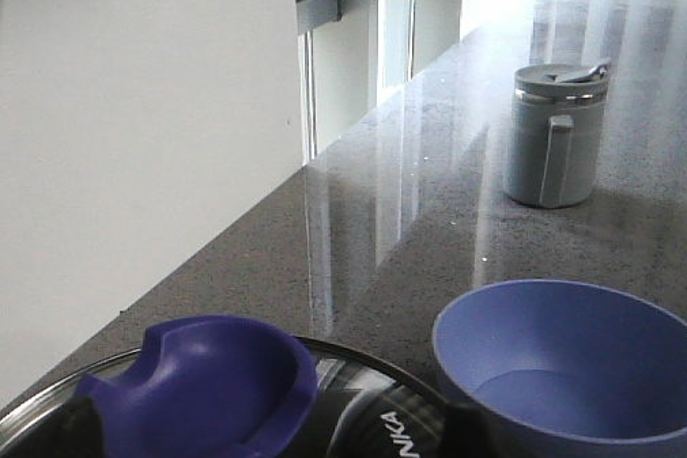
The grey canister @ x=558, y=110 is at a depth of 62.0 cm.
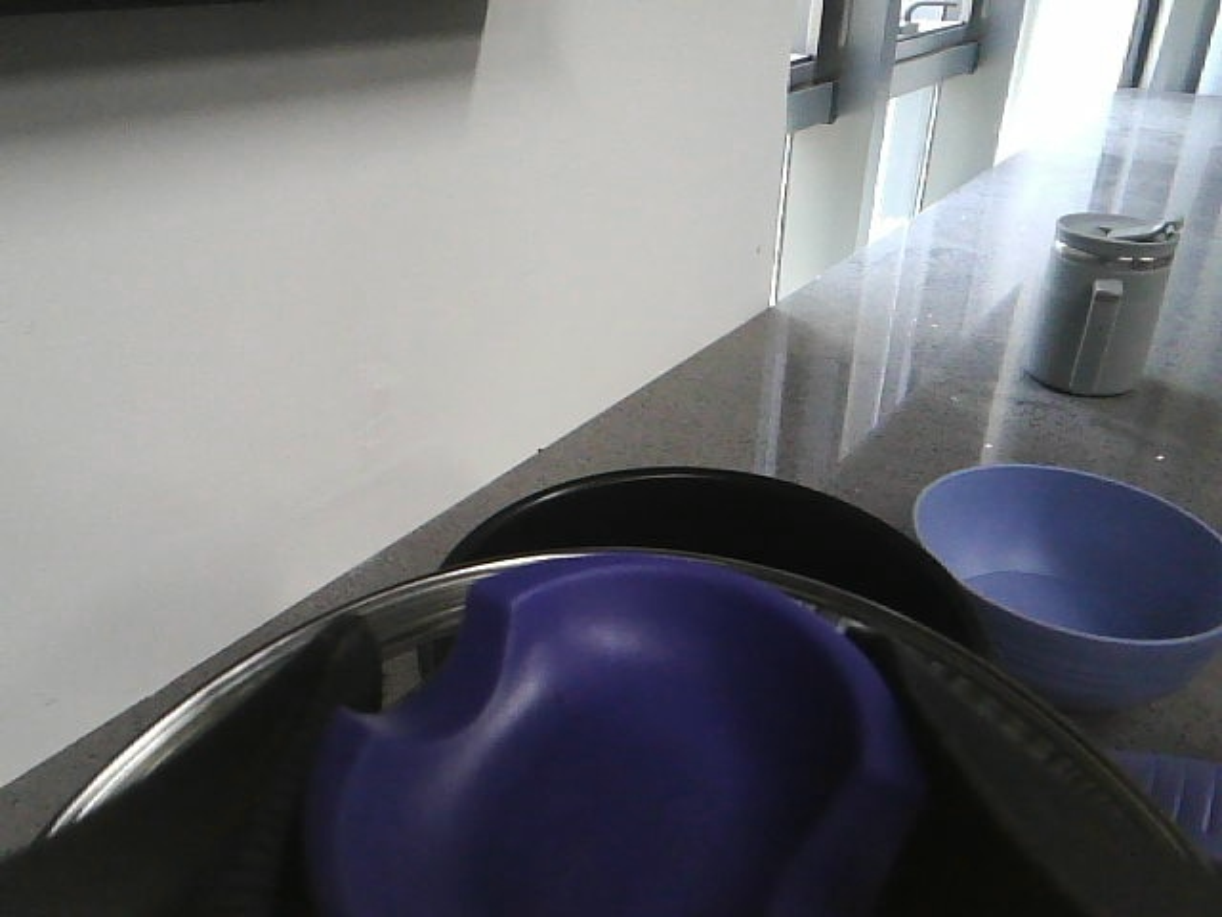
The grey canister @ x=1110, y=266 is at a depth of 69.3 cm.
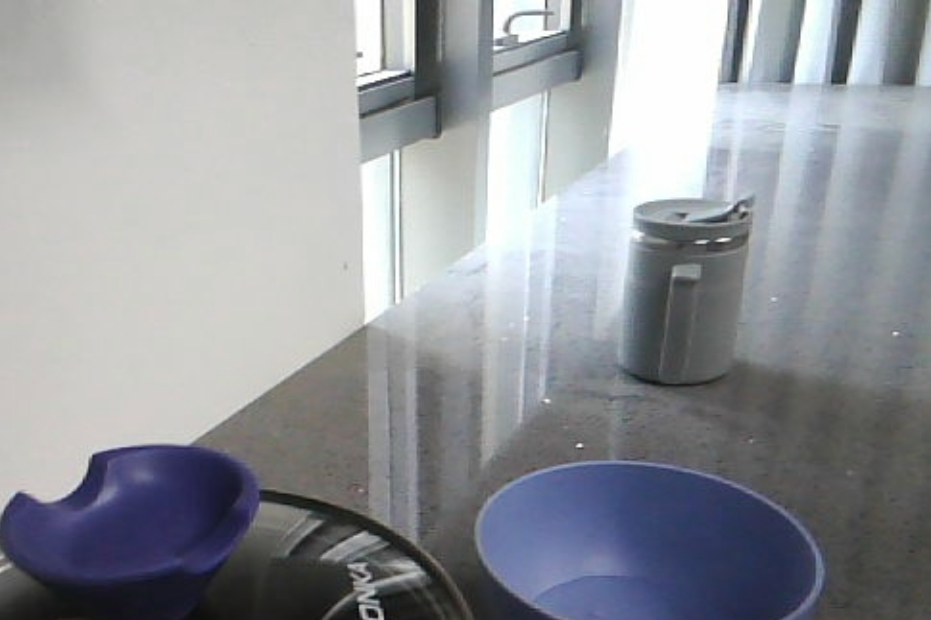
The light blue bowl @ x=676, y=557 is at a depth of 48.4 cm.
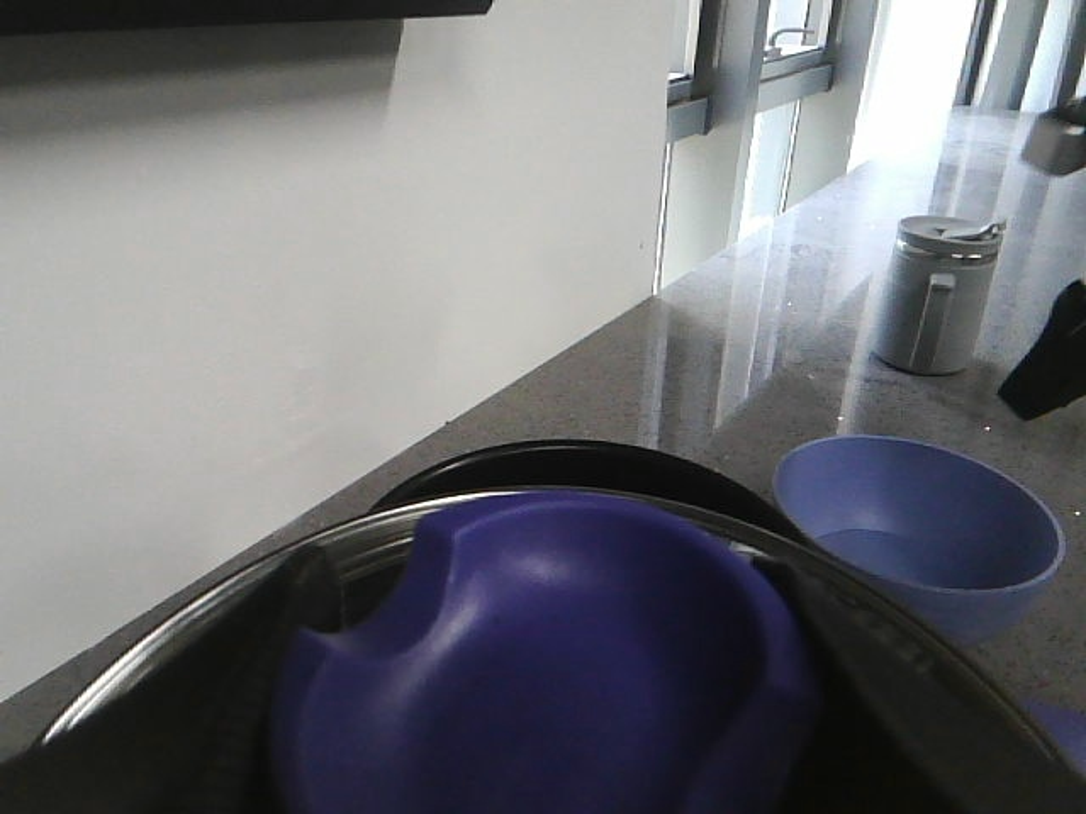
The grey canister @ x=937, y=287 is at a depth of 70.7 cm.
